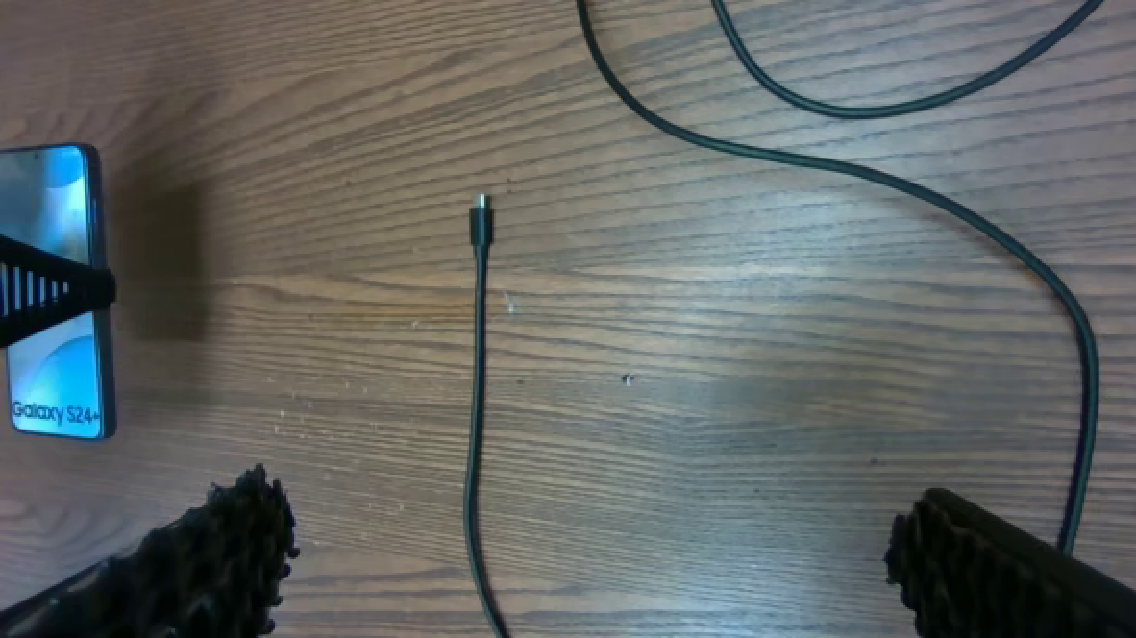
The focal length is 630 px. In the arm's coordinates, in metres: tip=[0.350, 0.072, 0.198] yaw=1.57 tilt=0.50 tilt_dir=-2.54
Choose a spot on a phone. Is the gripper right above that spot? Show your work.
Phone: at (62, 387)
Going straight down, the gripper lands at: (742, 354)
Offset right in the image ≈ -0.352 m
Offset up in the image ≈ -0.025 m
Image right, in the arm's axes = (cos(yaw), sin(yaw)) = (cos(1.57), sin(1.57)) = (0.001, 1.000)
Image up, in the arm's axes = (-sin(yaw), cos(yaw)) = (-1.000, 0.001)
Move = offset right · image right + offset up · image up = -0.352 · (0.001, 1.000) + (-0.025) · (-1.000, 0.001) = (0.025, -0.352) m
Goal = tip + move = (0.350, 0.072) + (0.025, -0.352) = (0.375, -0.280) m
Length of the move = √(0.025² + (-0.352)²) = 0.353 m
Lined up (within 0.02 m)? 0.353 ≥ 0.02, so no
